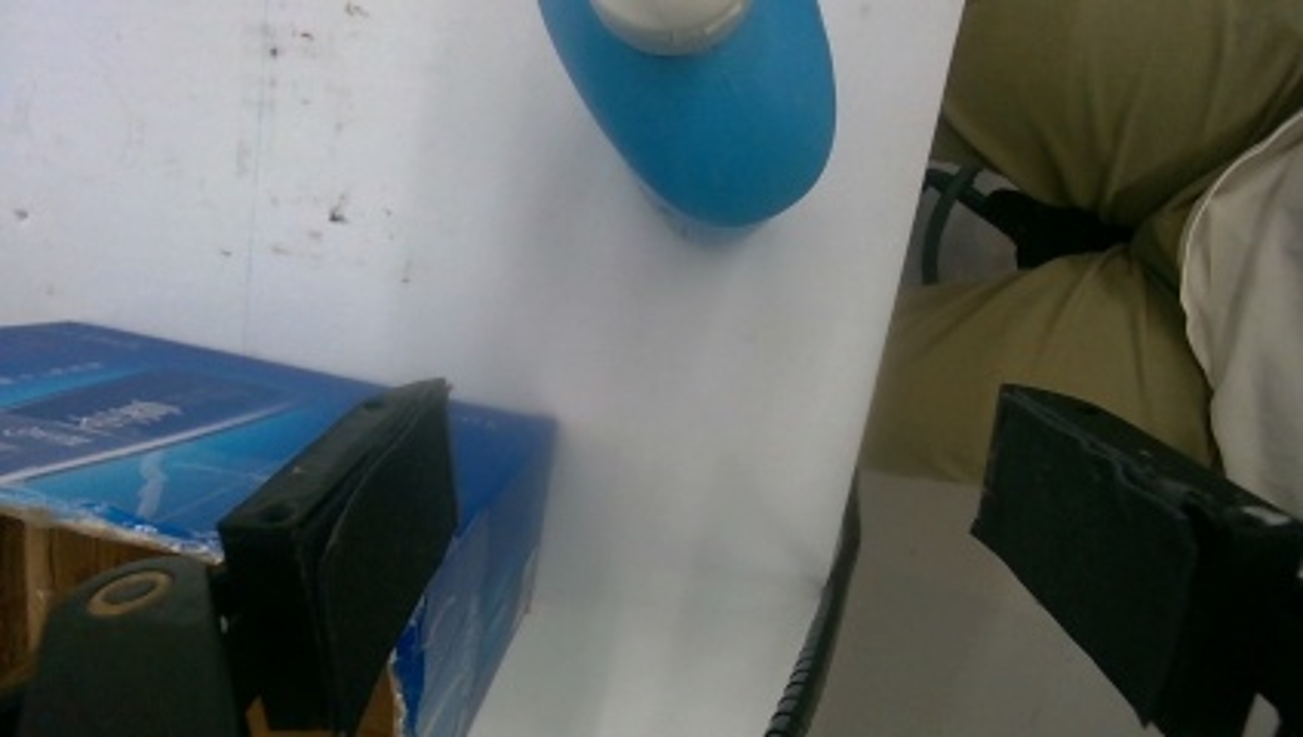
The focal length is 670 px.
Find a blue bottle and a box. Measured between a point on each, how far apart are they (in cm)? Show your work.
Blue bottle: at (708, 96), depth ≈ 12.6 cm
Box: at (124, 477), depth ≈ 17.7 cm
Gap in the image plane ≈ 17.2 cm
Depth gap = 17.7 - 12.6 = 5.1 cm
Distance = sqrt(gap in the image plane^2 + depth gap^2) = sqrt(17.2^2 + 5.1^2) = 17.9 cm
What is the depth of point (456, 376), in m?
0.315
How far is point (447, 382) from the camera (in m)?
0.321
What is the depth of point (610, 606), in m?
0.330
